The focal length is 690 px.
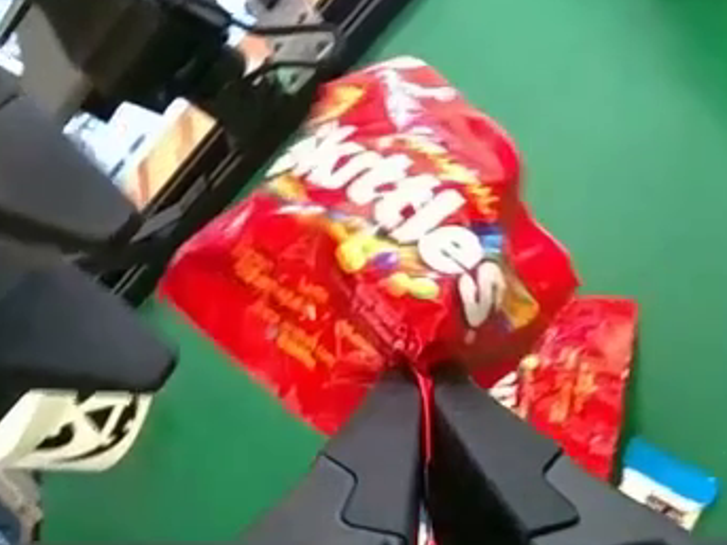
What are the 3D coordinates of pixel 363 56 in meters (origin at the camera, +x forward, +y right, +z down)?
(0.502, 0.000, -0.157)

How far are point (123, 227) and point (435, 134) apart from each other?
0.188 ft

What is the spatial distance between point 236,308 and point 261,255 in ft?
0.04

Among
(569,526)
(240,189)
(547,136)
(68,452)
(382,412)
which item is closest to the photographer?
(569,526)

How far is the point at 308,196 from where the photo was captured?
116 mm

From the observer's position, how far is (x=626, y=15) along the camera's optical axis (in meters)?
0.35

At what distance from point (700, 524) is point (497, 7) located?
1.025ft

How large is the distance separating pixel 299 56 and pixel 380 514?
0.49 m

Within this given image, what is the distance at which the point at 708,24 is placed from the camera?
0.32m

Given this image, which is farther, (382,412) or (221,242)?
(221,242)

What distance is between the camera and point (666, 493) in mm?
248

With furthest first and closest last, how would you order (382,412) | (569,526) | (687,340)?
(687,340) → (382,412) → (569,526)

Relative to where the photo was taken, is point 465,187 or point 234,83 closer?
point 465,187

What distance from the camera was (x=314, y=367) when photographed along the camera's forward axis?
0.380 feet

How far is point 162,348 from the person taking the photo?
15.3 centimetres

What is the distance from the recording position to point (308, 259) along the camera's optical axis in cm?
11.2

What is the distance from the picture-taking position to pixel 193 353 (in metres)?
0.51

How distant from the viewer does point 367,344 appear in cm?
11.0

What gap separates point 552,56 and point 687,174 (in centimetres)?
11.6

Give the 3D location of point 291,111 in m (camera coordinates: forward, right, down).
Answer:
(0.519, -0.054, -0.121)

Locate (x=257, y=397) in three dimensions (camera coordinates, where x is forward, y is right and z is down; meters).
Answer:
(0.436, -0.067, 0.079)

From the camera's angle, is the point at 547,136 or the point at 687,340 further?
the point at 547,136

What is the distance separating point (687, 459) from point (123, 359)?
0.21m
